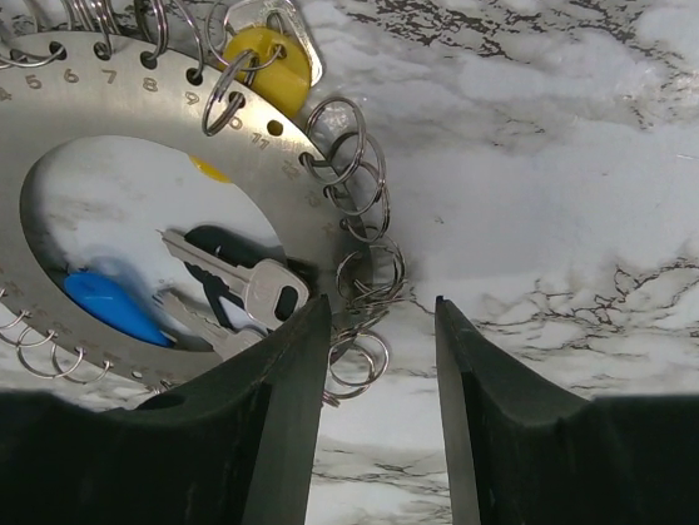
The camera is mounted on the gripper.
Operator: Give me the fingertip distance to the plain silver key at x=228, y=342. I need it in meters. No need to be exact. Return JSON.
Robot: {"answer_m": 0.06}
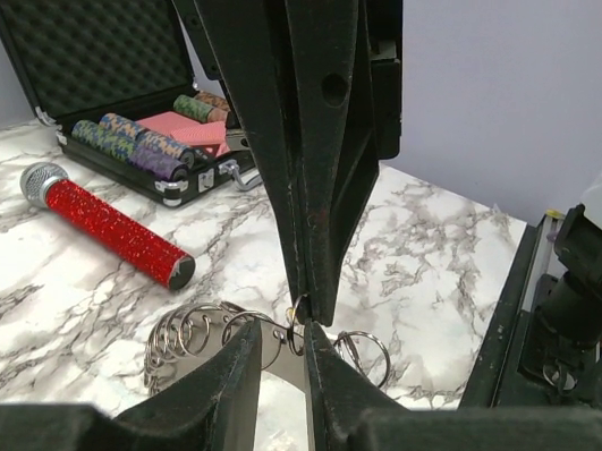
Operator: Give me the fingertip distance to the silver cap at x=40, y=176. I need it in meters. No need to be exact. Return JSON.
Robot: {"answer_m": 0.44}
